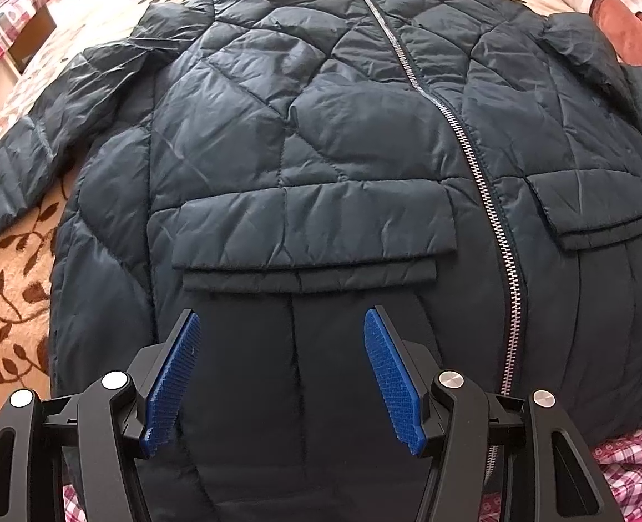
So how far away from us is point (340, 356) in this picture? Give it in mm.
156
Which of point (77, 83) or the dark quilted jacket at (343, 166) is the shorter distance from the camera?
dark quilted jacket at (343, 166)
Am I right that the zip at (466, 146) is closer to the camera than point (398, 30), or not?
yes
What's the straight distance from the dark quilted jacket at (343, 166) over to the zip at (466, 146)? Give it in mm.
85
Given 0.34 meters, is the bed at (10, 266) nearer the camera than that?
yes
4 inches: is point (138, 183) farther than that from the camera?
yes
